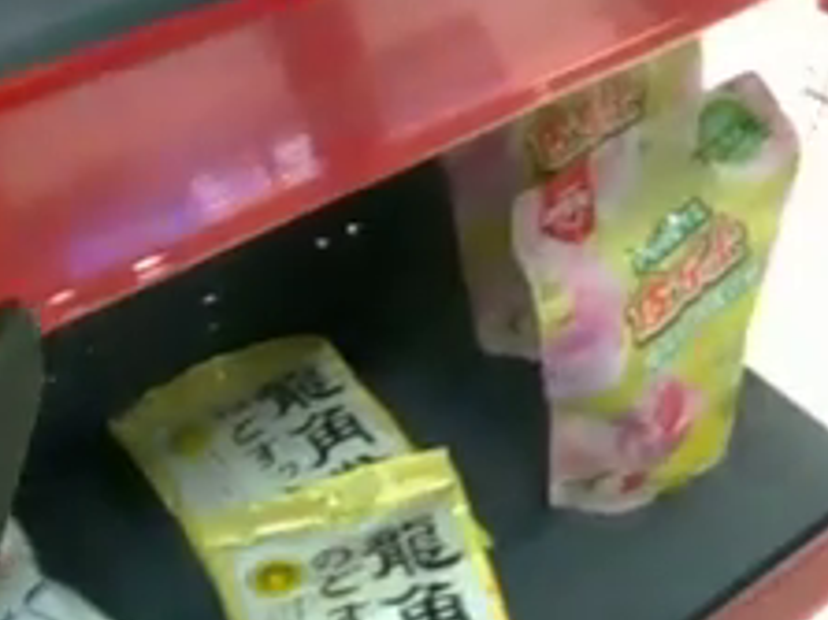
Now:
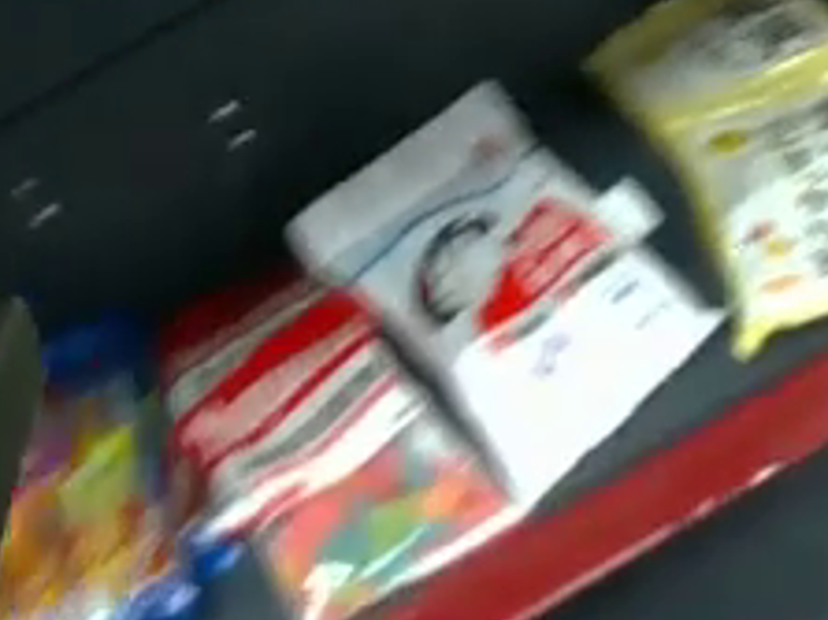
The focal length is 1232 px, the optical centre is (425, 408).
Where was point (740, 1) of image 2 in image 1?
[289, 381]
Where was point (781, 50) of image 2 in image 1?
[333, 456]
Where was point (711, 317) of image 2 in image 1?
out of view
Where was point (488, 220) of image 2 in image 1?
out of view
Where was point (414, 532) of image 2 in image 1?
out of view
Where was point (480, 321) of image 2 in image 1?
out of view
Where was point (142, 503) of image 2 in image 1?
out of view
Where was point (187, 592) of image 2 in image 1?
out of view
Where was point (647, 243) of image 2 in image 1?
out of view
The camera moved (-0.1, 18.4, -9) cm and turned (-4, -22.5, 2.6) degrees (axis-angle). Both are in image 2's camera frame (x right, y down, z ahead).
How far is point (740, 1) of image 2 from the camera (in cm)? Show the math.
Same point in image 1: (289, 381)
Lens distortion: small
With the camera's turn undone = (289, 381) rotated by (4, 22.5, -2.6) degrees = (780, 286)
Parallax in y = 286 - 1 = 285 px
Pixels from centre = 286 - 408 = -122 px
Depth = (focal length × move down - pixels from centre × move ahead) / parallax = (1232 × 18.4 - (-122) × (-9)) / 285 = (22668.8 - 1098) / 285 = 21570.8 / 285 = 75.7 cm
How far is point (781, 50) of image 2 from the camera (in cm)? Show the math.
Same point in image 1: (333, 456)
Lens distortion: small
With the camera's turn undone = (333, 456) rotated by (4, 22.5, -2.6) degrees = (831, 362)
Parallax in y = 362 - 50 = 312 px
Pixels from centre = 362 - 408 = -46 px
Depth = (focal length × move down - pixels from centre × move ahead) / parallax = (1232 × 18.4 - (-46) × (-9)) / 312 = (22668.8 - 414) / 312 = 22254.8 / 312 = 71.3 cm
